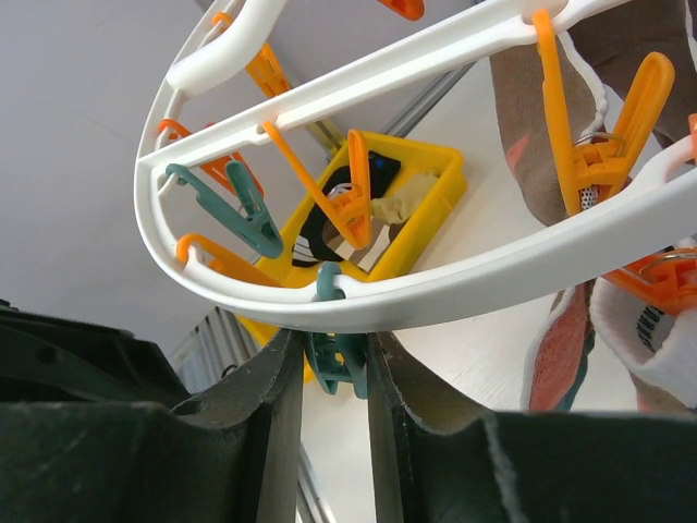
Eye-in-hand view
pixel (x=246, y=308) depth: 4.8 inches.
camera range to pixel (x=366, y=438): 20.1 inches.
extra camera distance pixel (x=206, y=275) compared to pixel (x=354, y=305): 1.5 inches.
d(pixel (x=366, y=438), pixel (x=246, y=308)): 17.2 inches.
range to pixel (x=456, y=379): 18.8 inches.
